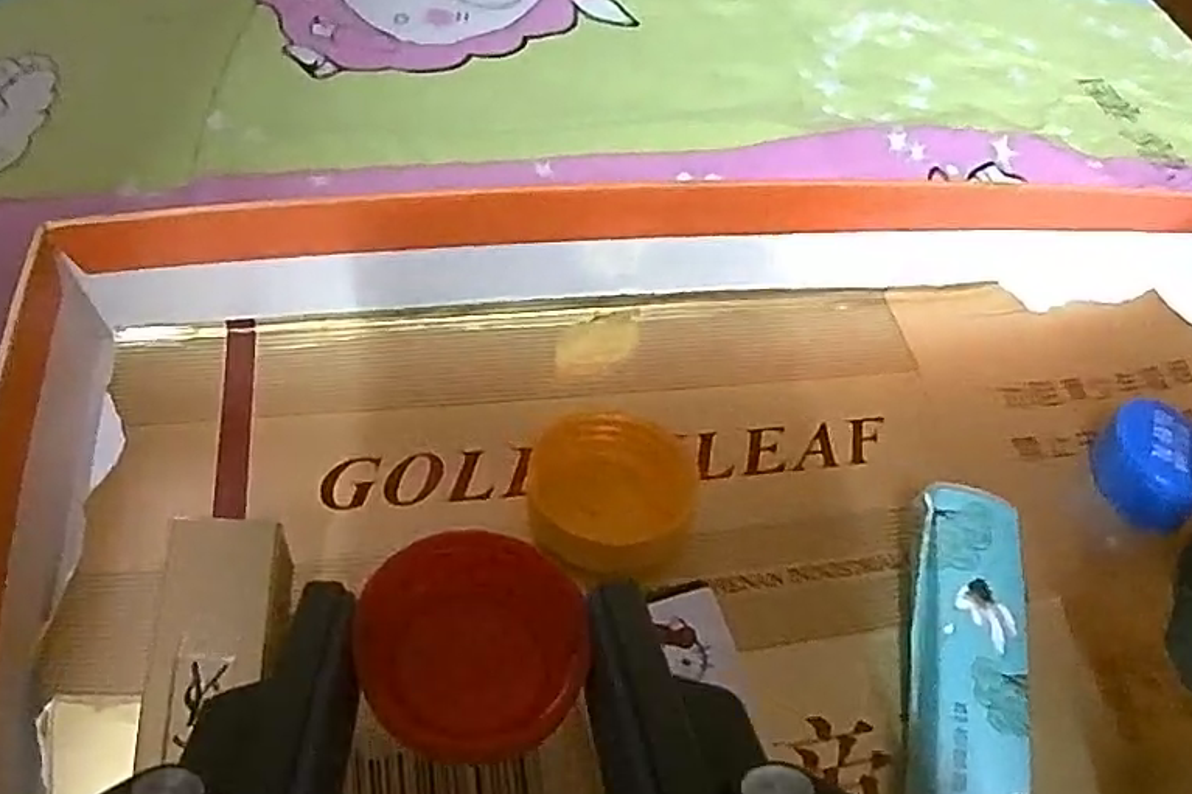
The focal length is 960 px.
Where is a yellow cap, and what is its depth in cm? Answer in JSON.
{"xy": [613, 490], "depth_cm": 16.3}
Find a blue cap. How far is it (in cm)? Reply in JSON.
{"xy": [1152, 459], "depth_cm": 16.4}
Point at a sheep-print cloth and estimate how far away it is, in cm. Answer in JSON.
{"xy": [566, 24], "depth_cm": 28.9}
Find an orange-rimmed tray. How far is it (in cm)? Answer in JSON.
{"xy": [644, 218], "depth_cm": 19.0}
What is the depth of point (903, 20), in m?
0.307
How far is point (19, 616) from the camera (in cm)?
14.2
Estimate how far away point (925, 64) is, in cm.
28.6
